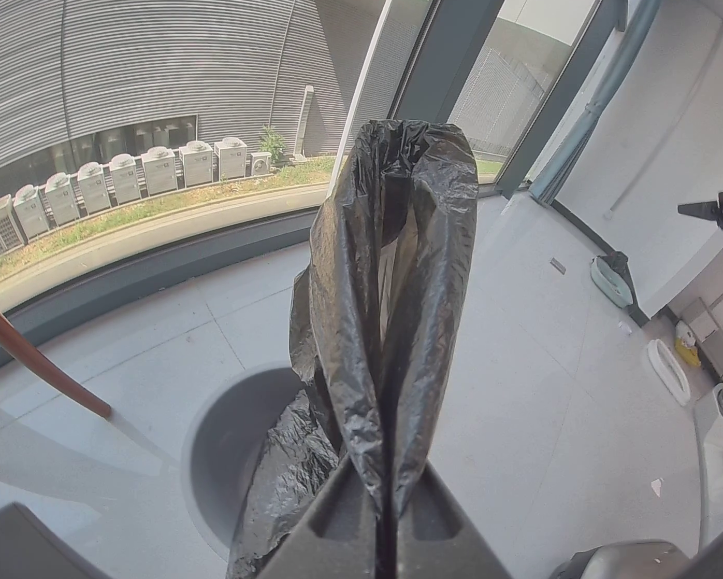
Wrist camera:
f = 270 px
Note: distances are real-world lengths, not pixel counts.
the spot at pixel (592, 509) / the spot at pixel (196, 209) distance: 130 cm
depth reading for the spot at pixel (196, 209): 60 cm
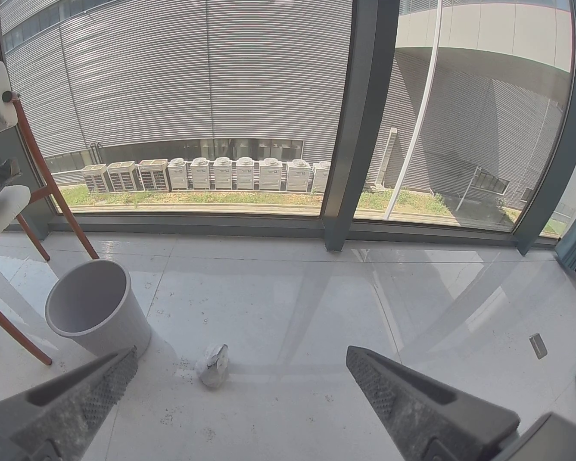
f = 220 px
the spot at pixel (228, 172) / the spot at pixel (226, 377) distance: 73 cm
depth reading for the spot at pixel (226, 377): 50 cm
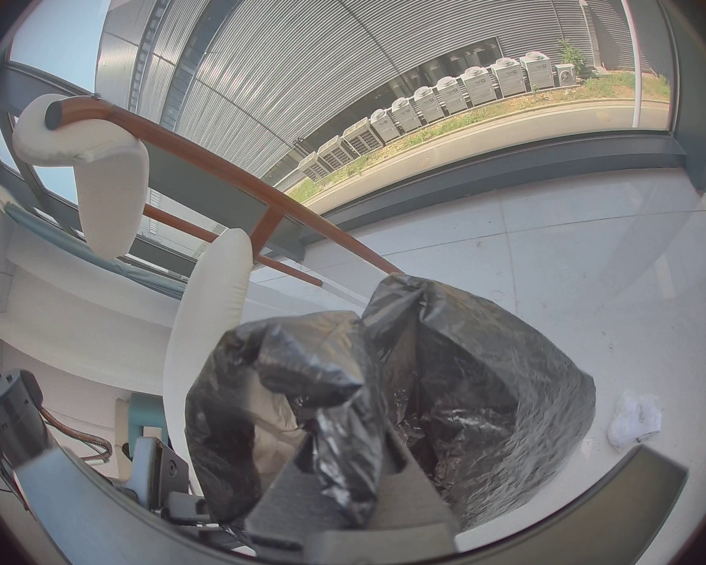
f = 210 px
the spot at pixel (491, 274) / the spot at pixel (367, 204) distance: 45 cm
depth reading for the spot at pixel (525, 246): 39 cm
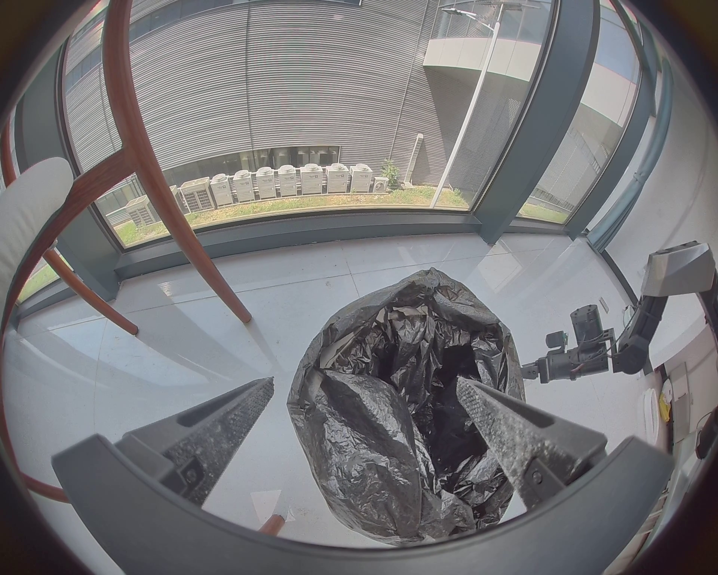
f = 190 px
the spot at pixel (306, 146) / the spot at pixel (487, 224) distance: 77 cm
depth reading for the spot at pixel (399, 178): 59 cm
